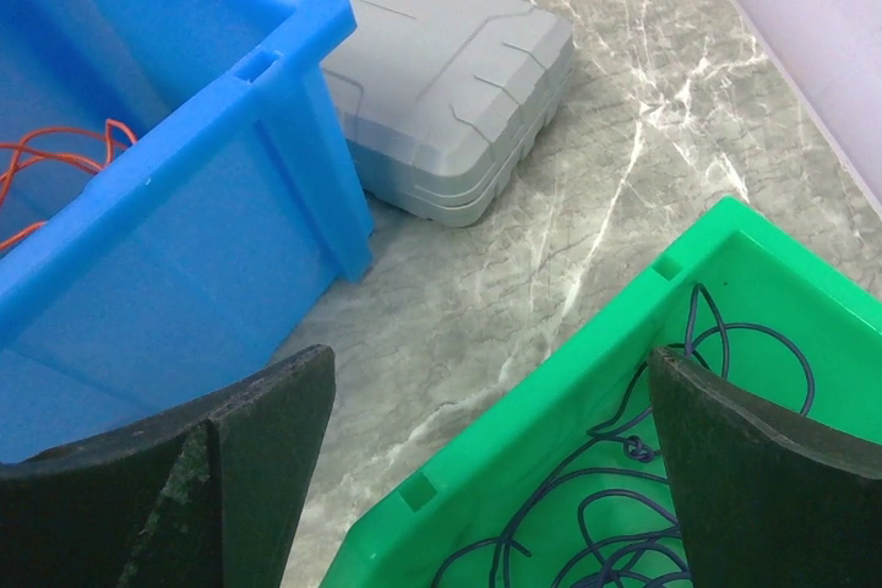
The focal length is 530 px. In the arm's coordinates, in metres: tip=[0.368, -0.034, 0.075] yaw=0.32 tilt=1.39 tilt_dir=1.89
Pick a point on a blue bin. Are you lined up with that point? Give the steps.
Blue bin: pixel (143, 300)
Where the gripper would land if lowered straight down: (499, 426)
Offset right in the picture: about -0.097 m
Offset up in the picture: about 0.013 m
Picture right, in the arm's axes = (cos(yaw), sin(yaw)) = (cos(0.32), sin(0.32)) = (0.949, 0.315)
Picture up, in the arm's axes = (-sin(yaw), cos(yaw)) = (-0.315, 0.949)
Move = offset right * picture right + offset up * picture up = -0.097 * (0.949, 0.315) + 0.013 * (-0.315, 0.949) = (-0.096, -0.018) m
Goal = tip + move = (0.368, -0.034) + (-0.096, -0.018) = (0.272, -0.052) m
Distance to move = sqrt((-0.096)^2 + (-0.018)^2) = 0.098 m
Lined up (within 0.02 m)? 0.098 >= 0.02, so no
